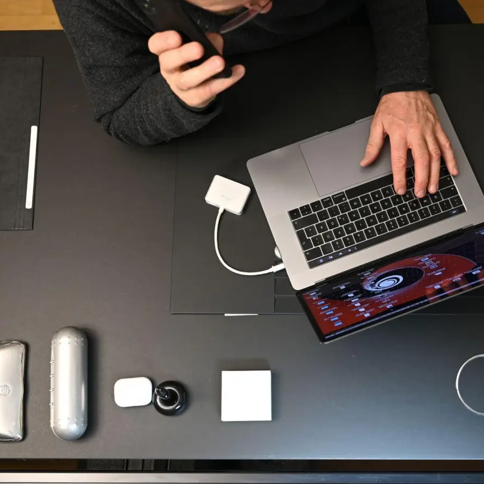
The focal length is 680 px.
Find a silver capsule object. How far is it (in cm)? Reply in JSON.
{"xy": [68, 383], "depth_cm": 111.9}
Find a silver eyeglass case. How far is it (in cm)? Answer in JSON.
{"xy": [3, 392], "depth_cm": 113.9}
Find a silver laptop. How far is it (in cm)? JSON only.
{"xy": [356, 203], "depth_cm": 115.8}
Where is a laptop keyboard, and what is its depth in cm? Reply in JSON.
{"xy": [370, 216], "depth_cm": 115.1}
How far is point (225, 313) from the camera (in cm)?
117.1
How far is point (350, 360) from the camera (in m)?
1.151
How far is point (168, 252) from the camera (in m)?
1.201
